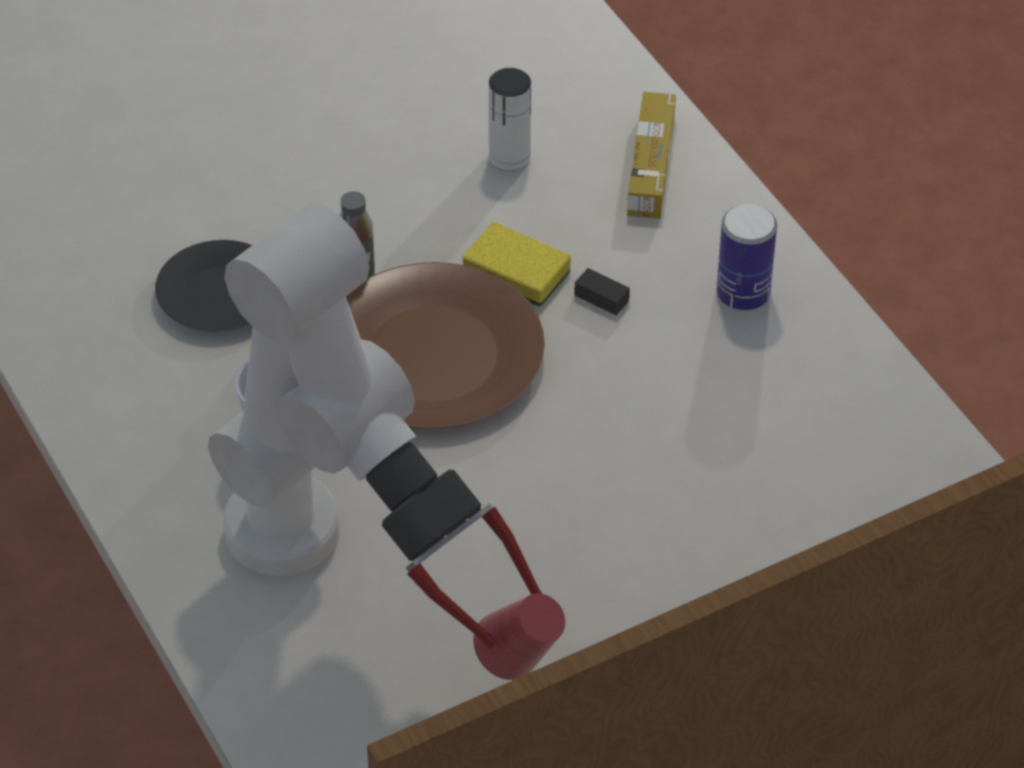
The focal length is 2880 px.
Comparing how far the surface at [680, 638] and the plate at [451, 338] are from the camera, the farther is the plate at [451, 338].
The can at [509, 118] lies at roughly 3.56 meters from the camera.
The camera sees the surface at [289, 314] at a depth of 2.82 meters.
